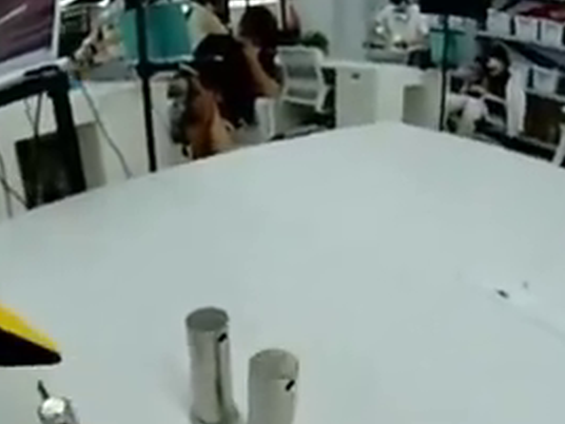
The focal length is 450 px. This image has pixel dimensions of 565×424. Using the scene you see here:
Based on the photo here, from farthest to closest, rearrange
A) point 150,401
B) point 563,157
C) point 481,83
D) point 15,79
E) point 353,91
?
point 481,83
point 353,91
point 563,157
point 15,79
point 150,401

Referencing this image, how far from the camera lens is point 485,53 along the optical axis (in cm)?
463.2

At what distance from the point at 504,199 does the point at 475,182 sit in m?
0.069

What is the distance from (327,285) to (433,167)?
0.414m

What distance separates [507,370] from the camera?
25.1 centimetres

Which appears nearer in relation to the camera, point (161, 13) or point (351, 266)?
point (351, 266)

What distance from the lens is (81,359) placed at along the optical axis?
25.0 cm

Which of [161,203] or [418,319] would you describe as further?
[161,203]

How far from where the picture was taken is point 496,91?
4244 millimetres

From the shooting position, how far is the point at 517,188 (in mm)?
616

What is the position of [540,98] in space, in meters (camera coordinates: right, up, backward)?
(2.933, 1.369, -4.318)

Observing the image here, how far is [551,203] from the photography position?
56.6cm

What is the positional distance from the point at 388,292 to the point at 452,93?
4169 mm

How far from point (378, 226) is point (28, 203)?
1.879 m

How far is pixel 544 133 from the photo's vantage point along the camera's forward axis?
14.272ft

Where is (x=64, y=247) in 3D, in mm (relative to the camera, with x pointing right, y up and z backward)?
(-214, -31, -403)

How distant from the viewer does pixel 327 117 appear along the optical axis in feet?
12.548

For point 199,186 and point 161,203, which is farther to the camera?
point 199,186

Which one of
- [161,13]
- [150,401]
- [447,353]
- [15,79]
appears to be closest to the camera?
[150,401]

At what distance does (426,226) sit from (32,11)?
2.031ft

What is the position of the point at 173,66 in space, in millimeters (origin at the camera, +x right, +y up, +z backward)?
(-419, 610, -1738)

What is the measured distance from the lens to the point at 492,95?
13.637ft

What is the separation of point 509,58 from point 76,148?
515.3 cm
